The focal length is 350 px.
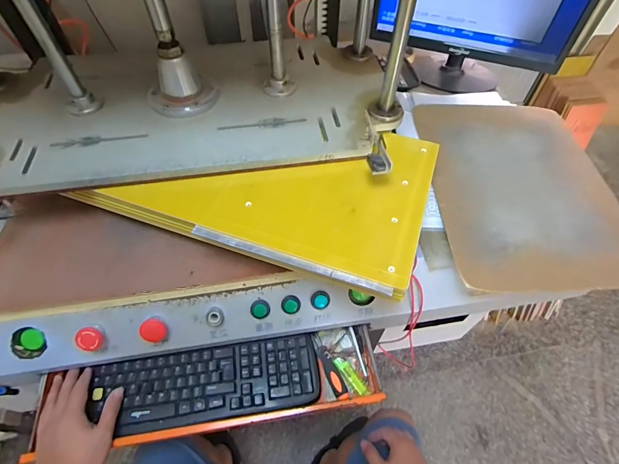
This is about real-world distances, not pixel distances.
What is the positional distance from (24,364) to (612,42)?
2855 millimetres

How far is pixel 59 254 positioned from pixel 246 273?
32.2cm

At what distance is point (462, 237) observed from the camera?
62.3cm

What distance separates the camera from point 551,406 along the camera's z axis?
4.284 feet

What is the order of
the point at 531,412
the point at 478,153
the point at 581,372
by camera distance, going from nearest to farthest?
the point at 478,153 → the point at 531,412 → the point at 581,372

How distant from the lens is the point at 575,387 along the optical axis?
1.358 m

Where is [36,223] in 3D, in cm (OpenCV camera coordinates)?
(-48.7, -1.6, 62.7)

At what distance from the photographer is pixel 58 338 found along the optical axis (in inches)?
21.97

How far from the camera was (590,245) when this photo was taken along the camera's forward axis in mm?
616

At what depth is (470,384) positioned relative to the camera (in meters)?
1.323

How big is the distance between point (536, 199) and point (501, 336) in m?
1.012

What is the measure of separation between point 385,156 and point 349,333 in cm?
33.3

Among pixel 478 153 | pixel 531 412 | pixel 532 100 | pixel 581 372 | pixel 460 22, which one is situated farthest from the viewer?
pixel 532 100

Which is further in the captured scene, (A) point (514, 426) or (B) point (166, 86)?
(A) point (514, 426)

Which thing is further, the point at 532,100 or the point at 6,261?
the point at 532,100

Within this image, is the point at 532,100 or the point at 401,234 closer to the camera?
the point at 401,234

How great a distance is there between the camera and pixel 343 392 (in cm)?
59.8

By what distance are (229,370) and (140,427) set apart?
15.7cm

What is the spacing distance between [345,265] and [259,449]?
1.004 metres

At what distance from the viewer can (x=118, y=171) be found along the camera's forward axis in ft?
1.812

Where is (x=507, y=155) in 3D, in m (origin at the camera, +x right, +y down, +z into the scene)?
(0.397, -0.154, 0.704)

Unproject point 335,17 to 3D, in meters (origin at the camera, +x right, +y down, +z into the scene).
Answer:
(0.060, -0.497, 0.813)

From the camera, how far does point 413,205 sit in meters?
0.540
